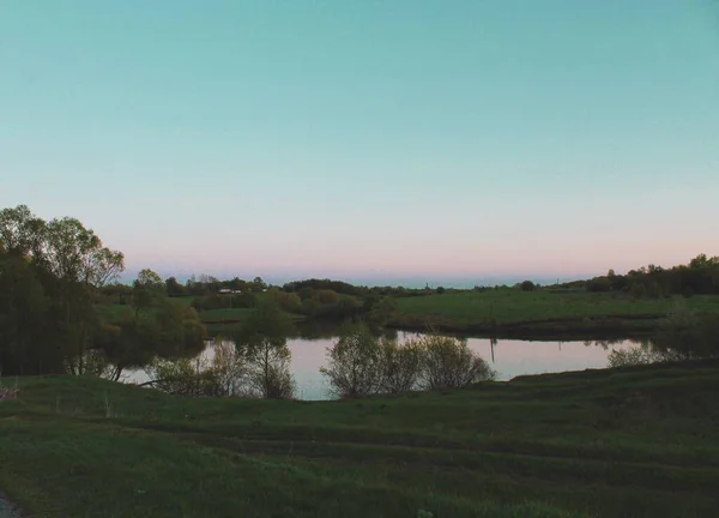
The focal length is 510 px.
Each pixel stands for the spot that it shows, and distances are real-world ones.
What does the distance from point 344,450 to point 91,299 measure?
44.1 metres

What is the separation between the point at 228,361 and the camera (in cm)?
5131

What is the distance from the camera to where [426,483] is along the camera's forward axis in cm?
1197

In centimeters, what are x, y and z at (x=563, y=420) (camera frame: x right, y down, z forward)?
(851, 671, 2105)

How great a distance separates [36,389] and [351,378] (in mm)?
25866

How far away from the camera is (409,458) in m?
14.7

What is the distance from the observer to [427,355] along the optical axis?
47875 millimetres

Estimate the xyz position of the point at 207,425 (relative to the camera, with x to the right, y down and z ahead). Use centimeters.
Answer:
(-594, 651, 1981)

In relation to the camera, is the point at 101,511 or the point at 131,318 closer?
the point at 101,511

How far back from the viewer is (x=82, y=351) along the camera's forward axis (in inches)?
2014

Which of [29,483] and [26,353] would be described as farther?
[26,353]

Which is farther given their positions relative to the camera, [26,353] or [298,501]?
[26,353]

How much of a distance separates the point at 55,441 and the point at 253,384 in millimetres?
36374

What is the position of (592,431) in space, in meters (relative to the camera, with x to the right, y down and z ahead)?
(8.92, 6.58, 19.34)

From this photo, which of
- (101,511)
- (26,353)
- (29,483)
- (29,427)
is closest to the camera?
(101,511)

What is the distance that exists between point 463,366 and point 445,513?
39581 mm

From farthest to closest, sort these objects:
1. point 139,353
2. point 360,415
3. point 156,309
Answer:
point 156,309 > point 139,353 > point 360,415

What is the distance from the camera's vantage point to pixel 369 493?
9508 mm

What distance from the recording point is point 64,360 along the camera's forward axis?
48.5 m

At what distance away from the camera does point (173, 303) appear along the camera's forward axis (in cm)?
6694

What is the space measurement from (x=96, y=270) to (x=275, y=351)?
65.8ft

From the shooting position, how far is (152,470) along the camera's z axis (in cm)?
1146

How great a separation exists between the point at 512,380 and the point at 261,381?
89.1ft
